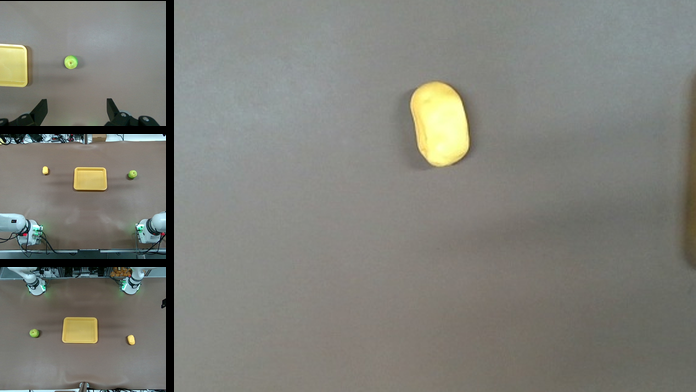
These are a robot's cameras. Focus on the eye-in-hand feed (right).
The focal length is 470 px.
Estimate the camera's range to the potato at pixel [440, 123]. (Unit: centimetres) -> 50.1 centimetres.
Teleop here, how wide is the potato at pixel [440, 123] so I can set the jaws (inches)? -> 2.3 inches.
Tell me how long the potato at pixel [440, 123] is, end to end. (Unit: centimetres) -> 9.2 centimetres.
